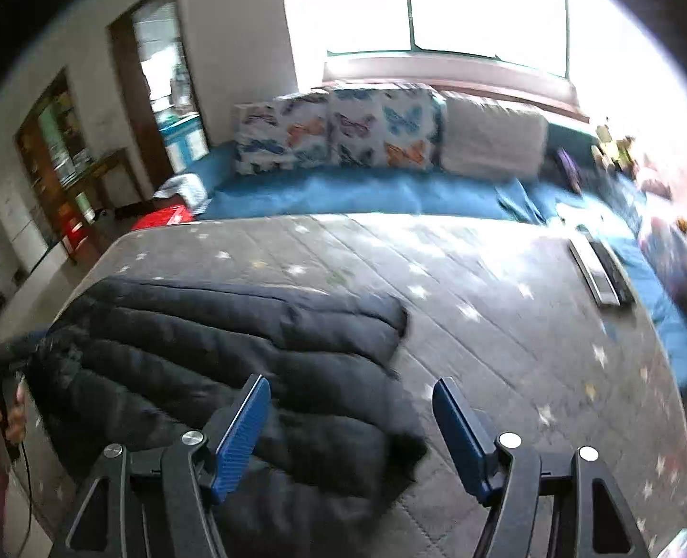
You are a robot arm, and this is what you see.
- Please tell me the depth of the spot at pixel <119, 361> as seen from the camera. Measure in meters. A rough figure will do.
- 0.21 m
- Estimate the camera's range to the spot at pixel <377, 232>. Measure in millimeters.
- 467 mm
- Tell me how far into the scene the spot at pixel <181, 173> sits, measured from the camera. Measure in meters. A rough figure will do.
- 1.34 m
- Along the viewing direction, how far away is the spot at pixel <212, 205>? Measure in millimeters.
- 1369 mm
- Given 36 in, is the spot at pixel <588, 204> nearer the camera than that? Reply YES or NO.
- NO
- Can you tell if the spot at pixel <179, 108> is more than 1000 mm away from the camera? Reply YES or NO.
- YES
